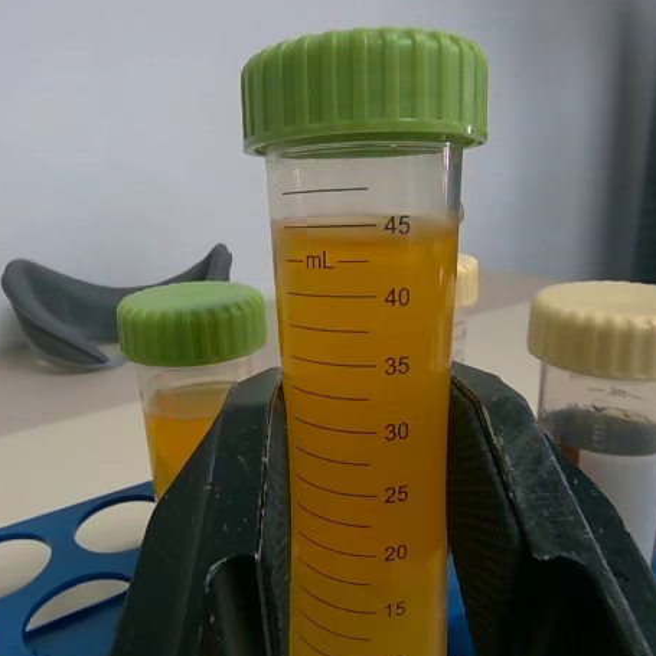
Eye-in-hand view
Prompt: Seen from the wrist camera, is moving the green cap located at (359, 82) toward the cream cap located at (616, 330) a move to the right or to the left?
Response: right

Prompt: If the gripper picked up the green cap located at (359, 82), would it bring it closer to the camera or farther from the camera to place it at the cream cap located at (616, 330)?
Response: farther

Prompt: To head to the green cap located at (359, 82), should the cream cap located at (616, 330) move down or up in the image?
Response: up

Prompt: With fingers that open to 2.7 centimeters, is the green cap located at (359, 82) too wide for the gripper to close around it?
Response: No.

